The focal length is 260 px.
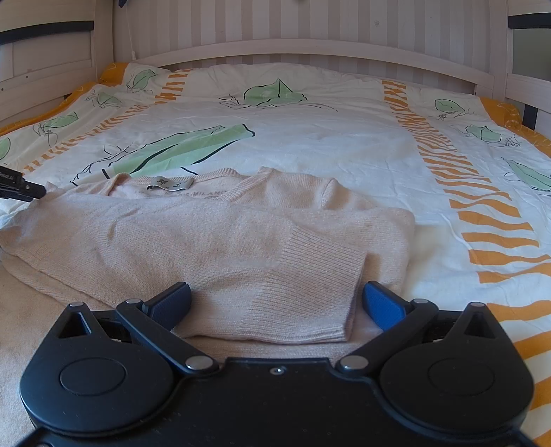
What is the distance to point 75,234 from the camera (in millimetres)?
182

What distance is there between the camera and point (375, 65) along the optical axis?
0.903 m

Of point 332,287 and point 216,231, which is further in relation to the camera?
point 216,231

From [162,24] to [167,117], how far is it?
800 mm

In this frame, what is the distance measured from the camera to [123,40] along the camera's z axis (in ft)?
3.194

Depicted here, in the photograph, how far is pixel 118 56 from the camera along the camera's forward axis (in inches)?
40.38

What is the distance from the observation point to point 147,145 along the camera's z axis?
0.453 meters

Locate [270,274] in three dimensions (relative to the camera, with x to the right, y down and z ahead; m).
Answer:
(-0.003, 0.027, 0.139)

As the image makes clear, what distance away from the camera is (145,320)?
74 millimetres

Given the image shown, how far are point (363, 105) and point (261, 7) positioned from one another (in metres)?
0.686

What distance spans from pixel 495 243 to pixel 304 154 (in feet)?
0.762

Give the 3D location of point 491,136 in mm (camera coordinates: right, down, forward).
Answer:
(582, -236, 504)

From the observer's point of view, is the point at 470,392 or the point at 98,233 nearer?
the point at 470,392

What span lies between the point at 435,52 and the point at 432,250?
3.727ft

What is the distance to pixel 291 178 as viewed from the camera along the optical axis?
239 mm

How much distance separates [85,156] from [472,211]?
24.97 inches

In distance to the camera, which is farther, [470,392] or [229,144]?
[229,144]

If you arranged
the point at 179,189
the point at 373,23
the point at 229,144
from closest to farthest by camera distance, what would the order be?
the point at 179,189 → the point at 229,144 → the point at 373,23

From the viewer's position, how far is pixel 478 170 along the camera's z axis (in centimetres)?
31.7

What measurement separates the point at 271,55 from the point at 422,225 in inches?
41.77

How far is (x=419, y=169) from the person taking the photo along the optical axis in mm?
304

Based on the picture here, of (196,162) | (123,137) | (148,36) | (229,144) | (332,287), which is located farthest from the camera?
(148,36)

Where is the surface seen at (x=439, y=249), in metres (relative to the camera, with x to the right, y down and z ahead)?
(0.119, 0.019, 0.165)
